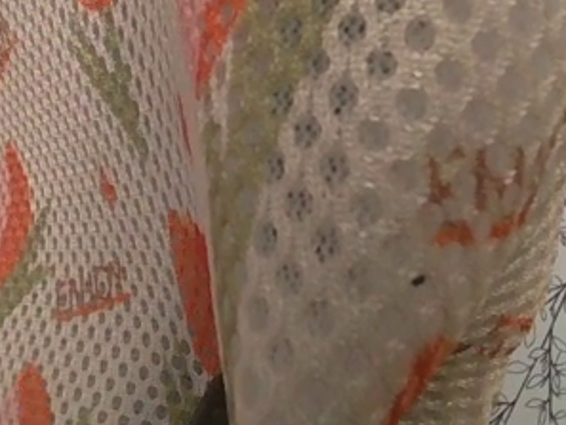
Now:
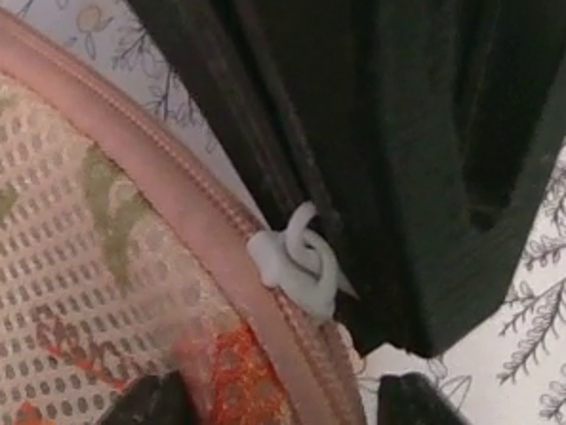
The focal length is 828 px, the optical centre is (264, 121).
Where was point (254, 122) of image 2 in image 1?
moved
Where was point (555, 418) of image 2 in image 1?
out of view
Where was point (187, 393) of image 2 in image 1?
moved
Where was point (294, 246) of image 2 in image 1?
moved
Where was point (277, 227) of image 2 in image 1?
moved
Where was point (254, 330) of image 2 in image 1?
moved
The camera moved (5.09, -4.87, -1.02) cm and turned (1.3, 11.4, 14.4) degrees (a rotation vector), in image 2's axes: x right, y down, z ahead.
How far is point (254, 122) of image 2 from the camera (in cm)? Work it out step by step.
In image 1: it moved, so can't triangulate
Estimated depth ≈ 7.7 cm
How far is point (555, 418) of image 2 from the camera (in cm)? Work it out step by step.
In image 1: out of view, so can't triangulate
Estimated depth ≈ 17.9 cm
